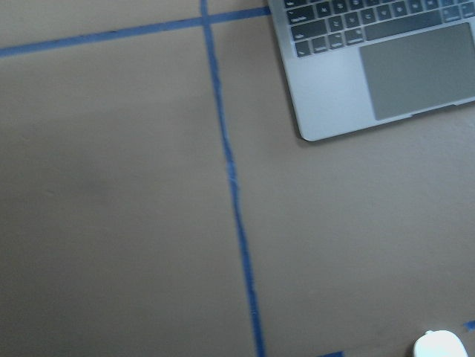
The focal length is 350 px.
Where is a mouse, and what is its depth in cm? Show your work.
Pixel: (436, 343)
Opposite edges: (415, 343), (462, 343)
Size in pixels = 462 − 415 = 47 px
Actual size ≈ 5.2 cm
Depth = focal length × actual size / size in pixels = 350 × 5.2 / 47 = 38.7 cm
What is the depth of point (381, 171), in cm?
39.4
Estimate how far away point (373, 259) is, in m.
0.391
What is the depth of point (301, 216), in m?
0.387
